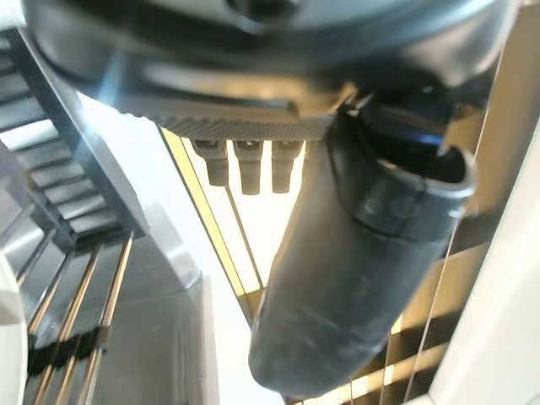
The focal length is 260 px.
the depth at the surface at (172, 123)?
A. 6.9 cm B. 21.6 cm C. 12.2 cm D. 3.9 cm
A. 6.9 cm
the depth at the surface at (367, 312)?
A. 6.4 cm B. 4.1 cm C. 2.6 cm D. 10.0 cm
A. 6.4 cm
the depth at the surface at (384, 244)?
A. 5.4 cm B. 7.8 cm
A. 5.4 cm
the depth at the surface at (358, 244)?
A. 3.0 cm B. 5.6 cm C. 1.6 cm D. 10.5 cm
B. 5.6 cm
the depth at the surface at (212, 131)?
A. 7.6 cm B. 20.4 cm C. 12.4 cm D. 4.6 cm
A. 7.6 cm
